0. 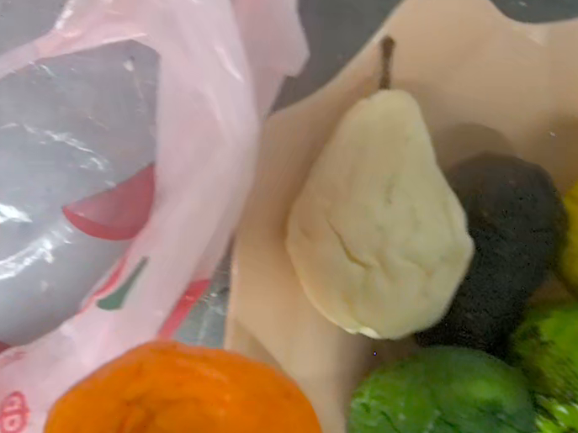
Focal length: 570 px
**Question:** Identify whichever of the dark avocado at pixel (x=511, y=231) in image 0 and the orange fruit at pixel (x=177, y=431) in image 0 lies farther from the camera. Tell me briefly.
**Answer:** Farther: the dark avocado

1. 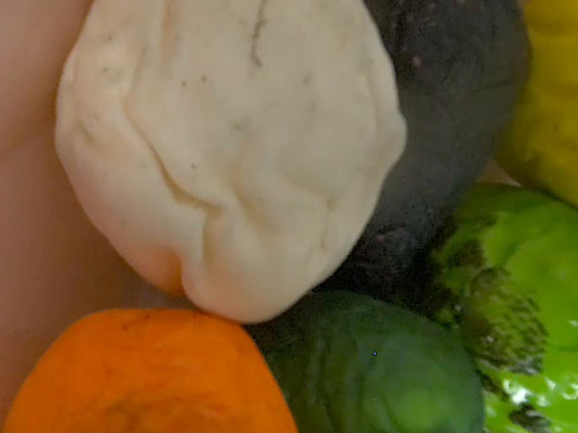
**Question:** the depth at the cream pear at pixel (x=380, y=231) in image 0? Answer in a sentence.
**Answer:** I'd estimate 0.209 metres.

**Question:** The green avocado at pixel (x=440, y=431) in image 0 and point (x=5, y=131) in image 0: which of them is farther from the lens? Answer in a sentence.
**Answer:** Point (x=5, y=131) in image 0 is the farther one.

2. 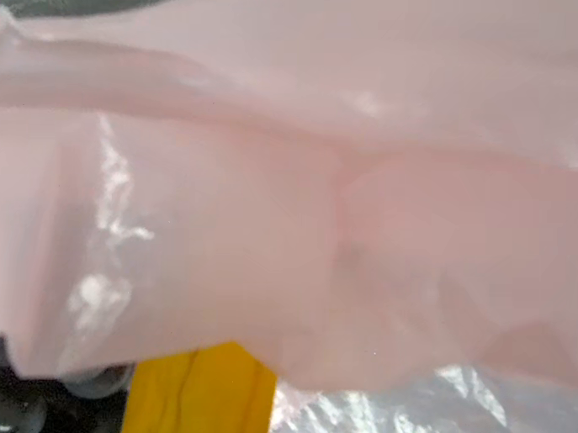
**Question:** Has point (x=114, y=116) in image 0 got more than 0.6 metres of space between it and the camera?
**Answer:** no

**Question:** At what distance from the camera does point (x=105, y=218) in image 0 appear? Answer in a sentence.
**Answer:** I'd say 0.256 metres.

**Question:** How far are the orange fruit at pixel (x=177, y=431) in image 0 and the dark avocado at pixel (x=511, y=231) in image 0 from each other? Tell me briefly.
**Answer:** approx 0.196 metres

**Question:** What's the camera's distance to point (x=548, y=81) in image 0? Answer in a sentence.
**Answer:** It's about 0.281 metres away.

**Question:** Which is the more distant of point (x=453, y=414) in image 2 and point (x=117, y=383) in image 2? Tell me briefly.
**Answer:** Looks like point (x=453, y=414) in image 2.

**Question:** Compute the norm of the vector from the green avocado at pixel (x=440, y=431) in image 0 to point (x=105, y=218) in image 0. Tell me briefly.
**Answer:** About 0.160 metres.

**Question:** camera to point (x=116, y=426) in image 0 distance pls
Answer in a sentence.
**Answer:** I'd say 0.080 metres.

